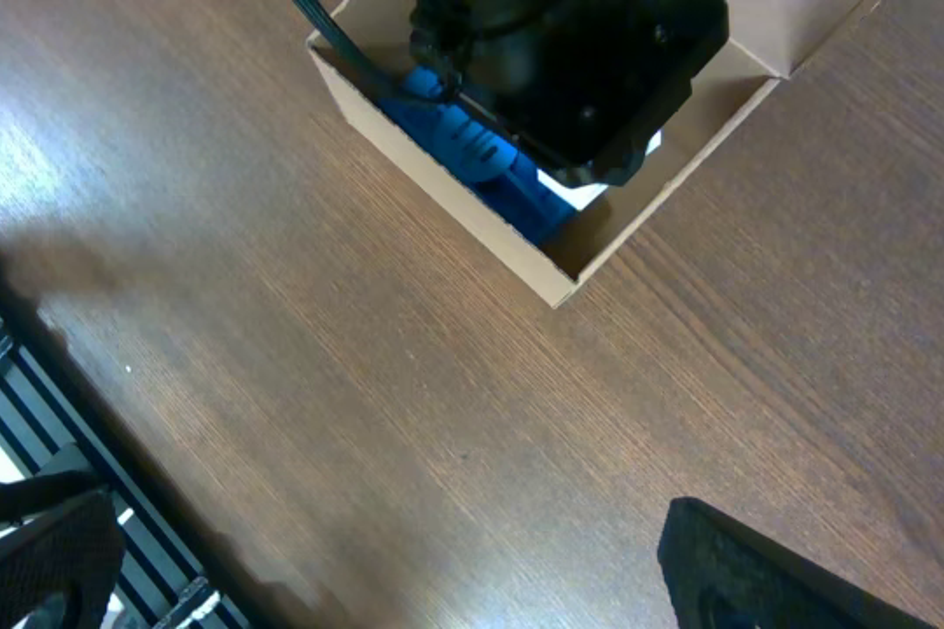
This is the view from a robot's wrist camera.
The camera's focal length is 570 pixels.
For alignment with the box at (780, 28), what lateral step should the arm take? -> right by 18cm
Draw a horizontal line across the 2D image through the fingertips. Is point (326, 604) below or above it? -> below
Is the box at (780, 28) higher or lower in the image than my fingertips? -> higher
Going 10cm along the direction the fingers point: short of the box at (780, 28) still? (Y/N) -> Y
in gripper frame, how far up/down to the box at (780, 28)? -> up by 8cm
